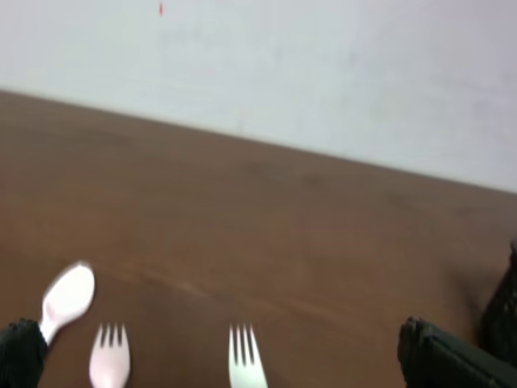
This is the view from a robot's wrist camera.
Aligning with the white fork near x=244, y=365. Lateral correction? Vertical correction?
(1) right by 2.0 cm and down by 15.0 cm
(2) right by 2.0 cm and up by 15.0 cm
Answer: (1)
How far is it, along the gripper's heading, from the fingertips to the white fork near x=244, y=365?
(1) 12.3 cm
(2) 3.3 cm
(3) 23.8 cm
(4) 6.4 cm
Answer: (1)
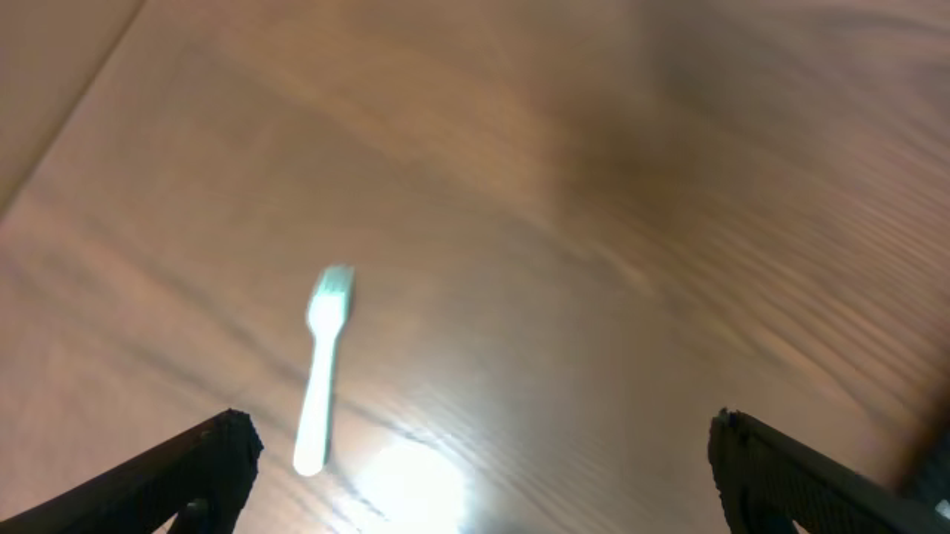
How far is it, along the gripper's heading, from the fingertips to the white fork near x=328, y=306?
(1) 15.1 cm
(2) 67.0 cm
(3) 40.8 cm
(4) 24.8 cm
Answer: (4)
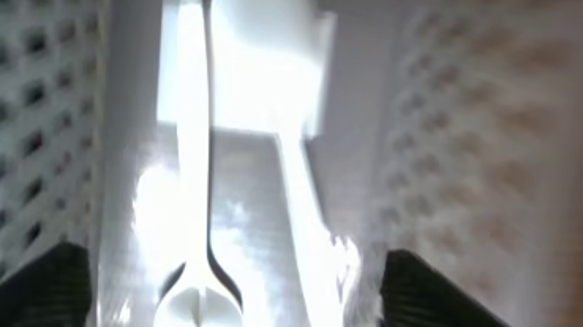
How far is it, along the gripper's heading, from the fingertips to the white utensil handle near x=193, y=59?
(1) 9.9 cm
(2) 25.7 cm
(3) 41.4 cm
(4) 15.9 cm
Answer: (1)
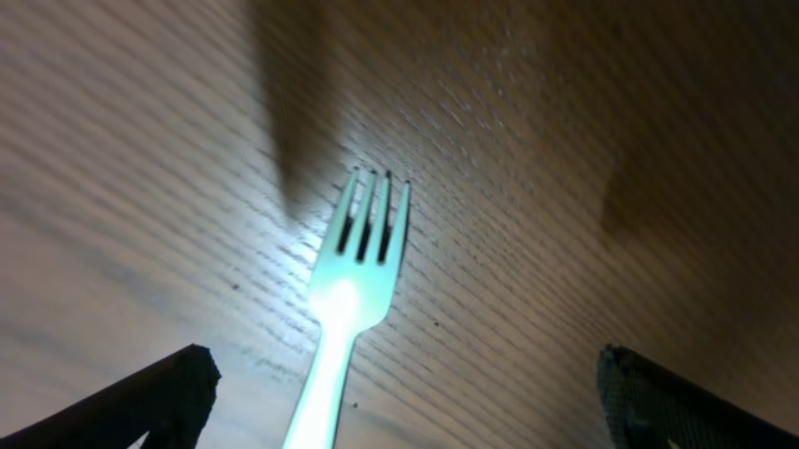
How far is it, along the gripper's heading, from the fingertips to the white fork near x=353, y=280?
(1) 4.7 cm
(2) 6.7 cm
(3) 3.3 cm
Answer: (3)
